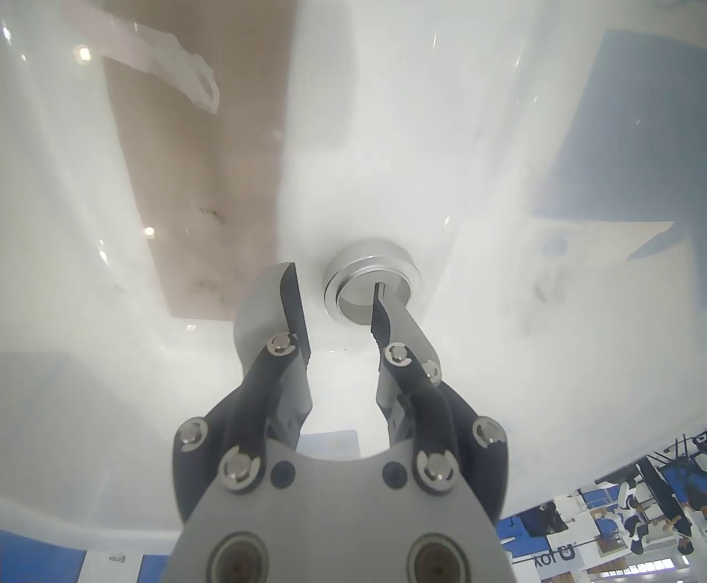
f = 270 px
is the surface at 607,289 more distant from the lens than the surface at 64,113 yes
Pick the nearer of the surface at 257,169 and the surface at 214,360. the surface at 257,169
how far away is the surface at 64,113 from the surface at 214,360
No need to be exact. about 150 millimetres
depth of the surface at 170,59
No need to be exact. about 80 millimetres
